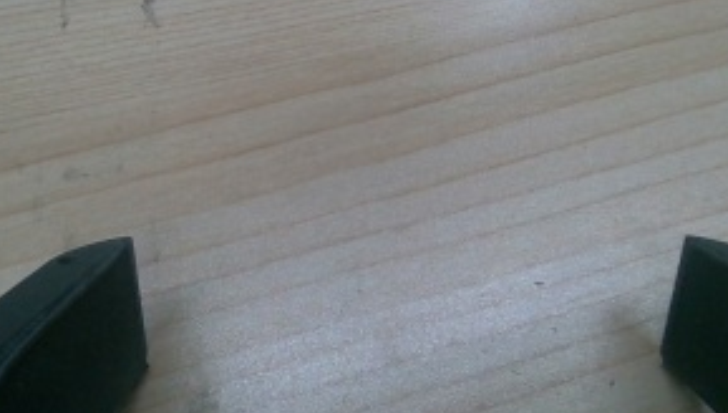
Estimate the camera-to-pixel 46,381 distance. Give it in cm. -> roughly 6 centimeters
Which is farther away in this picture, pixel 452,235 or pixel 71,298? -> pixel 452,235
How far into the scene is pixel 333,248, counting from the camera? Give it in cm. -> roughly 11 centimeters
